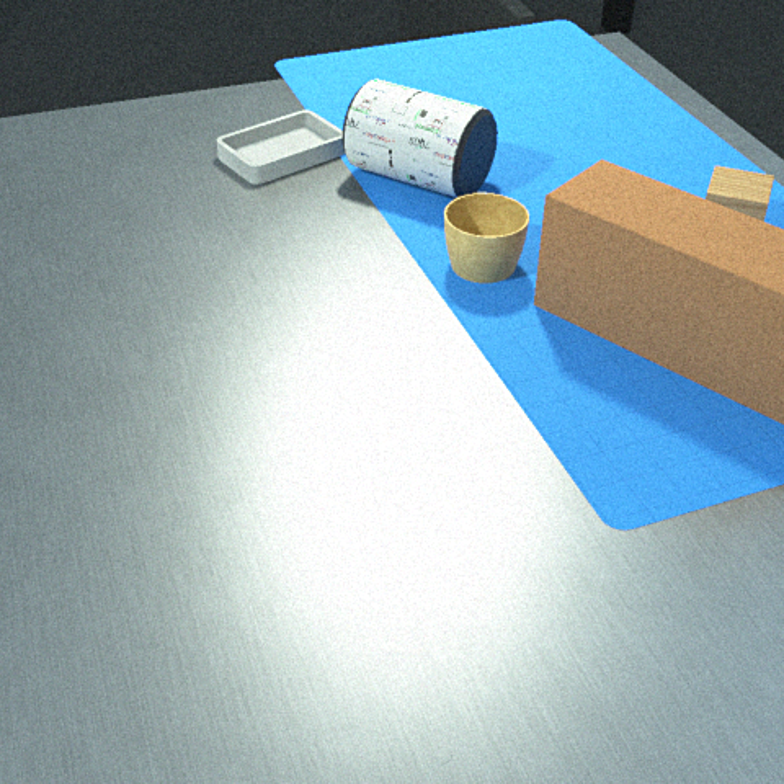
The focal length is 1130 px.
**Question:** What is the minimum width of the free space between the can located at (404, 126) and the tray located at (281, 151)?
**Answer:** Approximately 2.1 cm.

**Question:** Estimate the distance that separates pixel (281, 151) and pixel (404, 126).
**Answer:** Approximately 13.7 cm.

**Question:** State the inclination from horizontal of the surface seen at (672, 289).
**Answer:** Approximately 90°.

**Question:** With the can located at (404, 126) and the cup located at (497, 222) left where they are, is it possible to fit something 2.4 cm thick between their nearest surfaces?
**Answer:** Yes.

